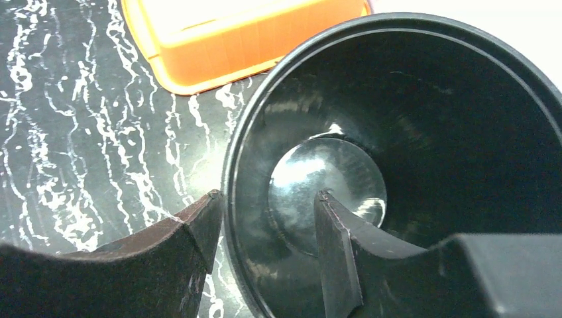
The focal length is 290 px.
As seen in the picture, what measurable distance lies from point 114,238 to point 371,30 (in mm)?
445

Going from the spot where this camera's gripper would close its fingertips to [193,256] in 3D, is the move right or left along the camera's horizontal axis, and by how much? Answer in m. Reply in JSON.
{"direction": "left", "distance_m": 0.022}

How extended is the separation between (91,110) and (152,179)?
0.147 metres

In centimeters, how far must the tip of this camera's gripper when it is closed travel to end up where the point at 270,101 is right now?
7.6

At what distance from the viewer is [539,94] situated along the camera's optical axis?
18.9 centimetres

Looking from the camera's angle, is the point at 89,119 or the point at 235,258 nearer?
the point at 235,258

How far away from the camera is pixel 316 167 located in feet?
1.454

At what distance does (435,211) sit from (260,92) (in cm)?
25.0

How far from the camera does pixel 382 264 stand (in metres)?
0.049

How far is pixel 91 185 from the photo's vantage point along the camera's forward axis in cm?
43.8

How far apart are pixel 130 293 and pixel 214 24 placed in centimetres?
38.1

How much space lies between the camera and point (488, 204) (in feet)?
0.805

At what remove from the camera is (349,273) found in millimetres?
72

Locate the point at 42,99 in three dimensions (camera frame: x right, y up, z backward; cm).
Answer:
(-37.5, 9.8, -44.6)

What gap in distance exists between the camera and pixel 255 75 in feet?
1.575

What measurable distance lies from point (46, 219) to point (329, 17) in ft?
1.731

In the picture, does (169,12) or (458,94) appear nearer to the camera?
(458,94)

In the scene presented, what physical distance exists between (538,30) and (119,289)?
417 mm

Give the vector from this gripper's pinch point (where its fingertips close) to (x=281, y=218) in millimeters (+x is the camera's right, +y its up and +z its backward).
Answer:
(9, -68, -285)

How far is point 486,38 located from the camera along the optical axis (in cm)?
18.6

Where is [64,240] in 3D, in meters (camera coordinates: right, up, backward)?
(-0.325, -0.118, -0.425)

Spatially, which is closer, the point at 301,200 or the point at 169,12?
the point at 169,12

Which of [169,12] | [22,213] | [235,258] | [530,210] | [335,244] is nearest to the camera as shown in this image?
[335,244]

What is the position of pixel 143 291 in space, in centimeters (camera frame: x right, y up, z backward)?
(-3.0, -2.8, -6.2)

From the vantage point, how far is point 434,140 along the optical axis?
11.41 inches

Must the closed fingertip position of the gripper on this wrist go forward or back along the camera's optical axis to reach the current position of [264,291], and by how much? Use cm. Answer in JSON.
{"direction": "forward", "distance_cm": 3.5}

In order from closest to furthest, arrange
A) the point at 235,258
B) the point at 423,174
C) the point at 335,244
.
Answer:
the point at 335,244 → the point at 235,258 → the point at 423,174
